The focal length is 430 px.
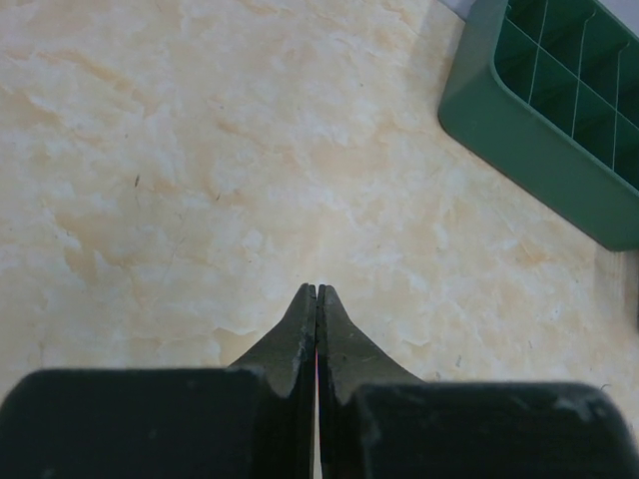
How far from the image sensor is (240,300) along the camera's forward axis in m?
0.299

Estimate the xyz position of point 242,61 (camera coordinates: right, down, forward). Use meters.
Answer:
(-0.065, -0.149, 0.359)

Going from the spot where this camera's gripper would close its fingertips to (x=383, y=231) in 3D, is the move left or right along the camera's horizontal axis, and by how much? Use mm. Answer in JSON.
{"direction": "right", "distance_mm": 56}

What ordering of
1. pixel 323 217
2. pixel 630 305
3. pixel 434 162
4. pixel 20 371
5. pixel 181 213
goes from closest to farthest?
pixel 20 371
pixel 181 213
pixel 323 217
pixel 434 162
pixel 630 305

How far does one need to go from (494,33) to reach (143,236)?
1.152 feet

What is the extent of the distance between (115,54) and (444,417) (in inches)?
13.98

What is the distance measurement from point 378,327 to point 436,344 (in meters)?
0.057

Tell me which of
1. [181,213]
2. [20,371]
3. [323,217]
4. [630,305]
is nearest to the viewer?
[20,371]

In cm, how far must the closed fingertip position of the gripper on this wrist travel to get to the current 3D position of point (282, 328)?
4.3

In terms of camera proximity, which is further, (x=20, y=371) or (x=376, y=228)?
(x=376, y=228)

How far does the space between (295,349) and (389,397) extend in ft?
0.195

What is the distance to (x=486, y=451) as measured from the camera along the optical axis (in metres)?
0.032

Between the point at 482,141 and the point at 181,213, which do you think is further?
the point at 482,141

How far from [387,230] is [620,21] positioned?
394 mm

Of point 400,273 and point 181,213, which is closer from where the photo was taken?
point 181,213

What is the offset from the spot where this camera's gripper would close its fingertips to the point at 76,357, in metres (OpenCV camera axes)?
(-0.140, 0.049, 0.099)

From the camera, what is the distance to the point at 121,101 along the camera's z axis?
0.304 metres

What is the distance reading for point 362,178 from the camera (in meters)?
0.377

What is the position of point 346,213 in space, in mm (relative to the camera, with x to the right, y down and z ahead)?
(23, -22, 359)

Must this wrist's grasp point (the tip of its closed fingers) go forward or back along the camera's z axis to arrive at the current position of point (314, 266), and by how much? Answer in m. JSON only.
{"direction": "forward", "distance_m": 0.182}

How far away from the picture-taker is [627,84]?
533 millimetres

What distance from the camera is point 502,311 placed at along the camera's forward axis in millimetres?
402

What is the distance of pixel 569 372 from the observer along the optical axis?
1.365ft

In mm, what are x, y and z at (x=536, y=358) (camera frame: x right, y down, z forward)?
(203, 112, 402)

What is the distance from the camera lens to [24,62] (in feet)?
0.931

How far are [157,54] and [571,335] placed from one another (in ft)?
1.507

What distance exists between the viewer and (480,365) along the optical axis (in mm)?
372
